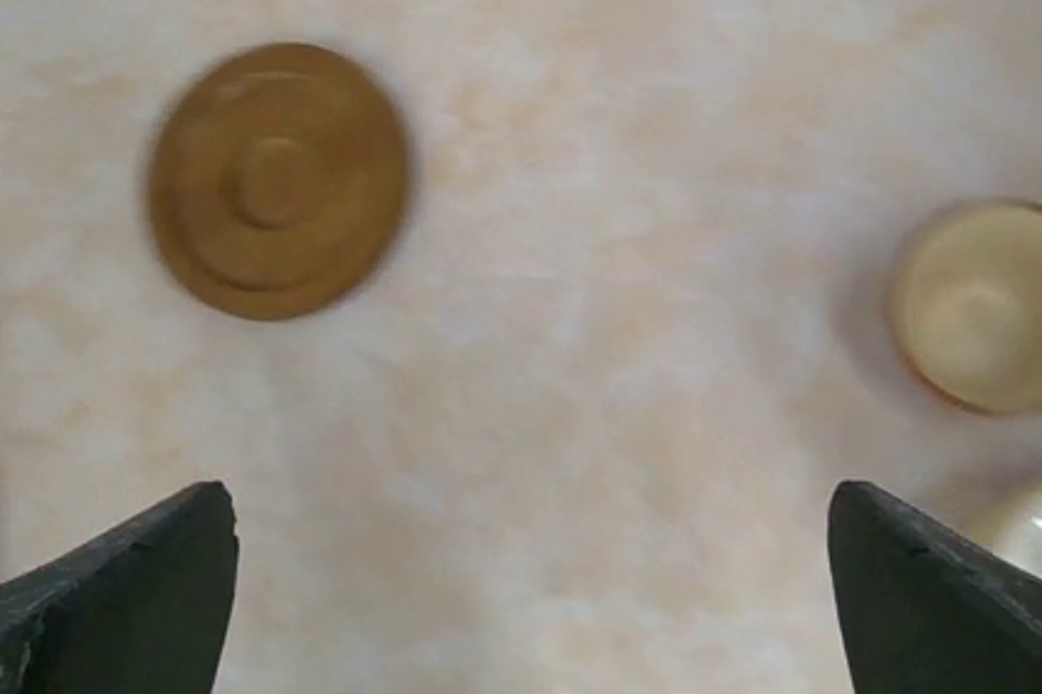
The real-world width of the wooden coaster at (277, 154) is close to 10.8 cm.
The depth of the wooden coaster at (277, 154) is 41.8 cm.
